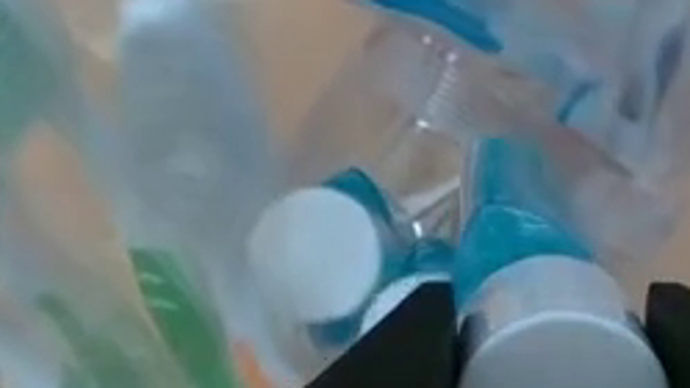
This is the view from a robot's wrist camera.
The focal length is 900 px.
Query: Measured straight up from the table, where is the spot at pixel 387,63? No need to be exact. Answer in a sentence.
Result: Its height is 0 millimetres.
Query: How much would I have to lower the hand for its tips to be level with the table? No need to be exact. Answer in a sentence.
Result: The tips are 135 millimetres up.
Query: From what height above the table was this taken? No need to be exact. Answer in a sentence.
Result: It's 246 millimetres up.
